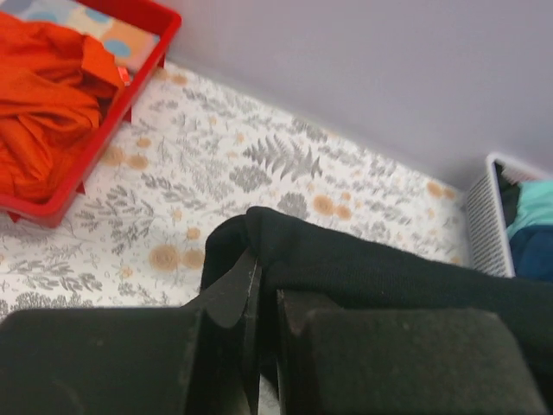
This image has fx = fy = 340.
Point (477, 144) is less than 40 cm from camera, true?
No
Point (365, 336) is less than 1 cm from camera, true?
No
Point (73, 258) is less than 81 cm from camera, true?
Yes
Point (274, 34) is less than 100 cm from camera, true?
Yes
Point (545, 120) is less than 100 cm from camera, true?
Yes
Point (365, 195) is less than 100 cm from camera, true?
Yes
